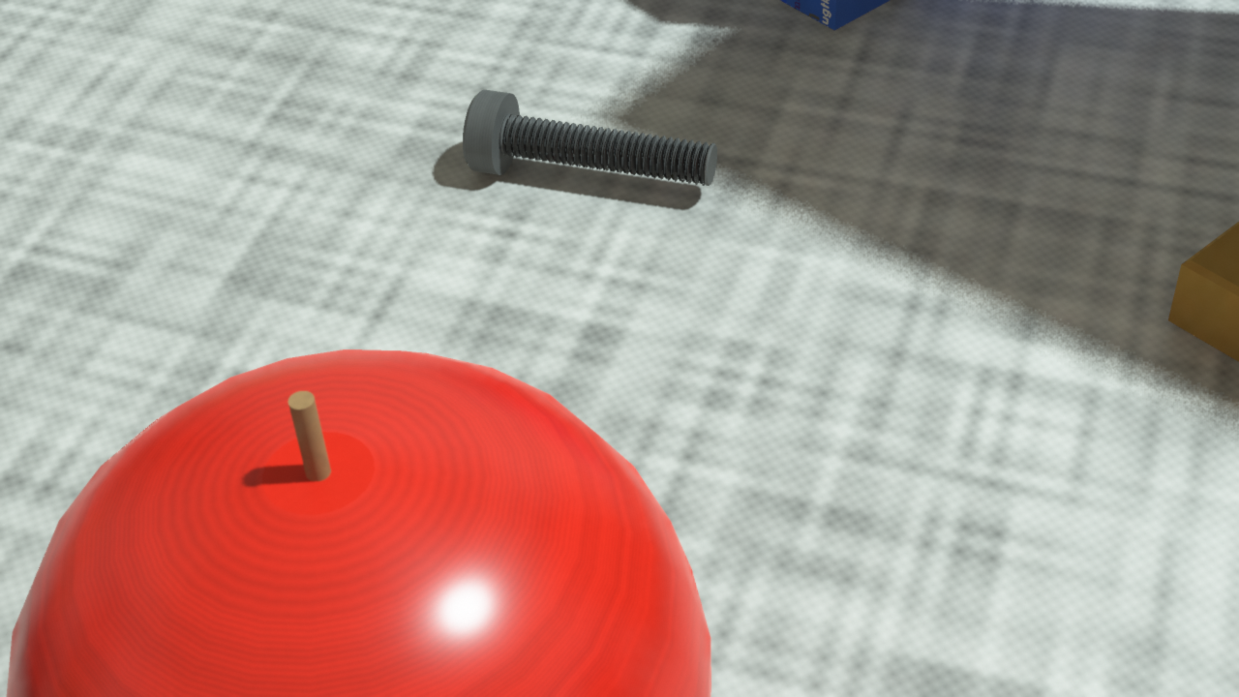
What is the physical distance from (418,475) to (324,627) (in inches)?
0.74

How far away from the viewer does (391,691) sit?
0.527 ft

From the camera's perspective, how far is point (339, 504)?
0.556 ft

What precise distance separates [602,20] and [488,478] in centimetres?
20.4

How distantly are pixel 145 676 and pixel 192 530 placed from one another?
0.048 ft

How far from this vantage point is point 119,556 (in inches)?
6.76

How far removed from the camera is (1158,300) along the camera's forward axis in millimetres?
292

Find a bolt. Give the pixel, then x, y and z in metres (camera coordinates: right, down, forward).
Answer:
(574,144), at (-0.008, -0.037, 0.315)

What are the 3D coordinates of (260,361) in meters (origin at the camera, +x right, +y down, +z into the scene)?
(-0.060, 0.002, 0.290)

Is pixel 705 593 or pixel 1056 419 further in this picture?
pixel 1056 419

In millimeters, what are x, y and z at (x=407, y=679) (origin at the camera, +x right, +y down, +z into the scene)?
(-20, 31, 161)

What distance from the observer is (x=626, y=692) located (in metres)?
0.172

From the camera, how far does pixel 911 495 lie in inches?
10.34

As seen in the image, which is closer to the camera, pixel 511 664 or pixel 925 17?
pixel 511 664

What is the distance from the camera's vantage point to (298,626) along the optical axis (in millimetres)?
162

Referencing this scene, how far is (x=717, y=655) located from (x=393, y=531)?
0.086 m

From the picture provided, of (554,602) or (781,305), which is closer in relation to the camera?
(554,602)

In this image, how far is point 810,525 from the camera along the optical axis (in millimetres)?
259
